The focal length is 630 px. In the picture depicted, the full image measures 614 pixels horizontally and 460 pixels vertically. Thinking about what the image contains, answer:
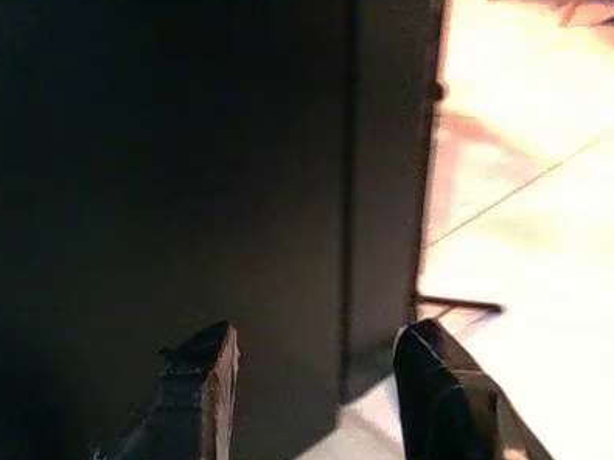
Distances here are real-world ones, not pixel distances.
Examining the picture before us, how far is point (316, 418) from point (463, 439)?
929 millimetres

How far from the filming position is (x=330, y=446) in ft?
3.264

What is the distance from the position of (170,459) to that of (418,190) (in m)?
0.894

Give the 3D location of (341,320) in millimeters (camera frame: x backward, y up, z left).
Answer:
(-905, -131, -48)

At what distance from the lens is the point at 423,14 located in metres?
0.825

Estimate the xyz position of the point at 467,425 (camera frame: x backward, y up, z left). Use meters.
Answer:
(-0.073, -0.022, -0.018)

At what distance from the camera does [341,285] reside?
875 millimetres

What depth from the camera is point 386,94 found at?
82.1 centimetres

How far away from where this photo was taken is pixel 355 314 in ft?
3.073

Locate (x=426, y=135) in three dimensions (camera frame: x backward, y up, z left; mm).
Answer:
(-908, 130, -165)

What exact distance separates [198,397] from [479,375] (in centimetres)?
3.7

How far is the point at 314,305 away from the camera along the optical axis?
0.847 metres

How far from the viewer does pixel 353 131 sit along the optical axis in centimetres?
79.4

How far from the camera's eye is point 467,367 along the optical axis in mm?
87

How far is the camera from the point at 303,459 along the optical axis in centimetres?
97.3
